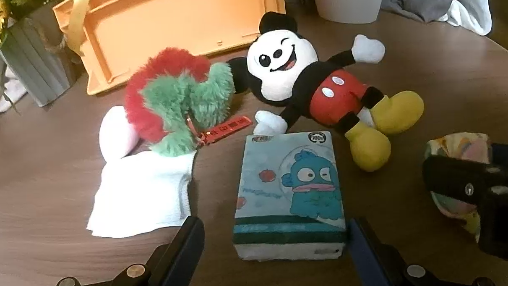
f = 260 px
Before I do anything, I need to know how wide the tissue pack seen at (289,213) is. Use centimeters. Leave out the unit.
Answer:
5.0
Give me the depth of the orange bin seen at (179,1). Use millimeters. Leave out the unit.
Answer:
244
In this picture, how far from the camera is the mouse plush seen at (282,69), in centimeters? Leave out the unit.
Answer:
18.5
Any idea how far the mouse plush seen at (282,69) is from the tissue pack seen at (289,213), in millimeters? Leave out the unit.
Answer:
114
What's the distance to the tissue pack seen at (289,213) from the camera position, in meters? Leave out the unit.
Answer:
0.115
